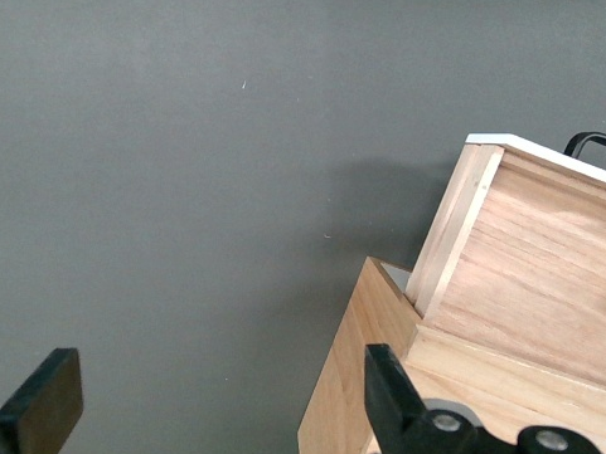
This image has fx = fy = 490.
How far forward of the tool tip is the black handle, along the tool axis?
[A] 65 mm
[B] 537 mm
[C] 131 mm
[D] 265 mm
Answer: [D]
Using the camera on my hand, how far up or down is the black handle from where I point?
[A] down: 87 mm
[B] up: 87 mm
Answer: [B]
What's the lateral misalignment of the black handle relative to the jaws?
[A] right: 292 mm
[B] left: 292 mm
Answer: [A]
